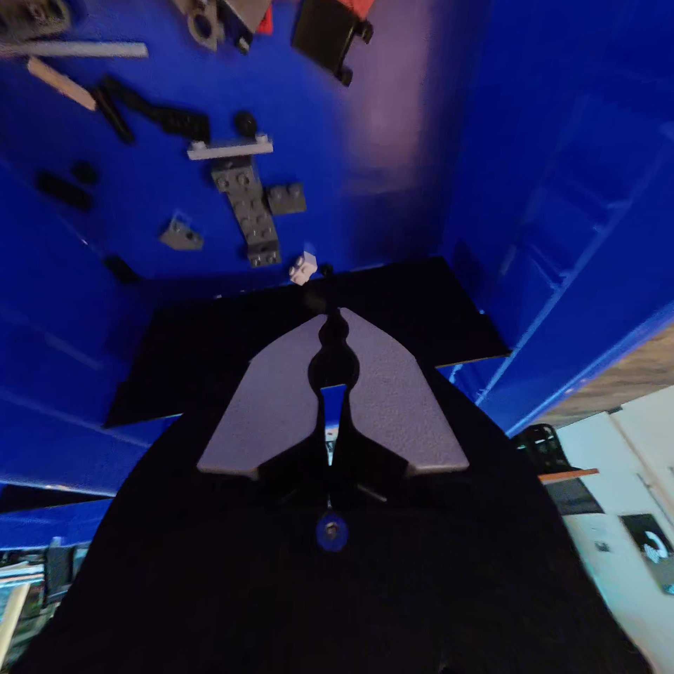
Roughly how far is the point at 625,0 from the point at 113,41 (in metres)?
0.135

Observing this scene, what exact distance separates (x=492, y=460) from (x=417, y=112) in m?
0.128

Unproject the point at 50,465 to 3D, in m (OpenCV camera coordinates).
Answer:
(-0.116, 0.052, 0.114)

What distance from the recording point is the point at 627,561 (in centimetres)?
355.8

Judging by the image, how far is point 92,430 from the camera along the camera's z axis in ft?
0.433

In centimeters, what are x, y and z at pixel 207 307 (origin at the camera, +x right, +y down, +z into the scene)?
(-7.9, -1.8, 17.4)

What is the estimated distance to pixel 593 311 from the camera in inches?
3.45

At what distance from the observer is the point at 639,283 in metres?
0.073

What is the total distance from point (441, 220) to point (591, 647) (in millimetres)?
159

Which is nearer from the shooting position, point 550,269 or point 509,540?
point 509,540

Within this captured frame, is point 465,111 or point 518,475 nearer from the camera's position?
point 518,475

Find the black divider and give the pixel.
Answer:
(255, 346)

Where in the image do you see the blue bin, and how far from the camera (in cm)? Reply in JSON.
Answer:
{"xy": [547, 146], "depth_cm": 8.7}

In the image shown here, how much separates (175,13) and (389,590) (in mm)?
152

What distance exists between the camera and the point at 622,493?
3580 mm

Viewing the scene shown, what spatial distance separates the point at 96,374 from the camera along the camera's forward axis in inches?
5.33

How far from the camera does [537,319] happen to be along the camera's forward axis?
110 millimetres

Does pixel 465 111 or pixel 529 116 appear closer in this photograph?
pixel 529 116

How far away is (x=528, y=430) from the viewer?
6.969 ft
